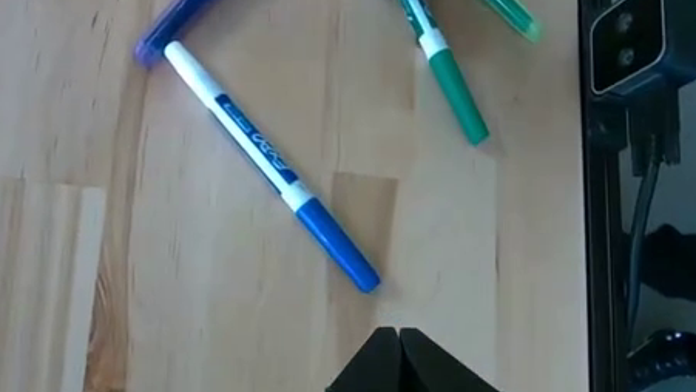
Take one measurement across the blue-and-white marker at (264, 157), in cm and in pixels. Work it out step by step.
True span ≈ 13.9 cm
Opposite edges: (168, 44), (374, 286)
Apparent span = √((374 − 168)² + (286 − 44)²) = 318 px
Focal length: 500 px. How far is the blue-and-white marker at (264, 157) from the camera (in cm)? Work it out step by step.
Depth = focal length × true span / apparent span = 500 × 13.9 / 318 = 21.9 cm
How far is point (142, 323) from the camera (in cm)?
20.3
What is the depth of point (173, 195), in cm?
21.3
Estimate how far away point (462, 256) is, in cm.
24.0
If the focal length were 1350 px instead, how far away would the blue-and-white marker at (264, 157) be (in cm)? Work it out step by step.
Depth = focal length × true span / apparent span = 1350 × 13.9 / 318 = 59.0 cm
